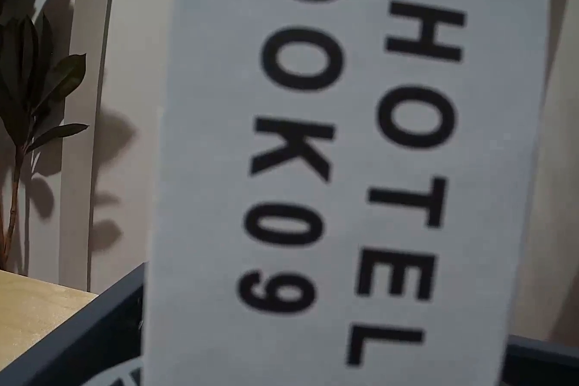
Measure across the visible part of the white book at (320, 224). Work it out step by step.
Real span ~ 4.8 cm
Edges: (156, 208), (521, 244)
Apparent span = sqrt((521 - 156)**2 + (244 - 208)**2) = 367 px
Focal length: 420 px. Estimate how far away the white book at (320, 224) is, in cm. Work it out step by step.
Distance from the camera = focal length * real span / apparent span = 420 * 4.8 / 367 = 5.5 cm
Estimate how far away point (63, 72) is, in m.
1.11
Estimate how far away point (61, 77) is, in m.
1.12
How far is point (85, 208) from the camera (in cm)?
145.9
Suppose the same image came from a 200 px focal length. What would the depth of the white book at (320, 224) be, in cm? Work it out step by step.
Distance from the camera = focal length * real span / apparent span = 200 * 4.8 / 367 = 2.6 cm
